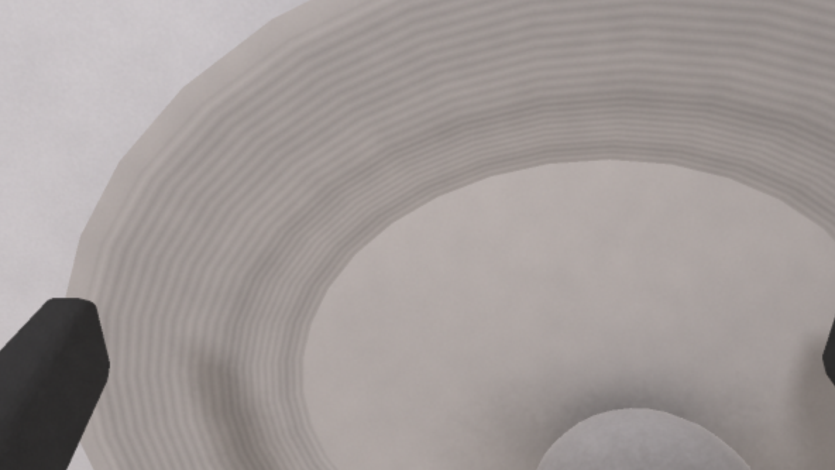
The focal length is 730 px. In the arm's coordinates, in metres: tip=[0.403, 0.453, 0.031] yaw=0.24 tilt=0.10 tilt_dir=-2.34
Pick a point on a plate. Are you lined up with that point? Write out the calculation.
Plate: at (488, 218)
Going straight down, the gripper lands at: (464, 221)
Gap right in the image: about 0.004 m
Gap up in the image: about 0.001 m
Image right, in the arm's axes = (cos(yaw), sin(yaw)) = (cos(0.24), sin(0.24)) = (0.971, 0.238)
Image up, in the arm's axes = (-sin(yaw), cos(yaw)) = (-0.238, 0.971)
Move = gap right * image right + gap up * image up = 0.004 * (0.971, 0.238) + 0.001 * (-0.238, 0.971) = (0.004, 0.002) m
New position = tip + move = (0.403, 0.453) + (0.004, 0.002) = (0.407, 0.455) m
Length of the move = sqrt(0.004^2 + 0.002^2) = 0.004 m
Lined up (within 0.02 m)? 0.004 < 0.02, so yes
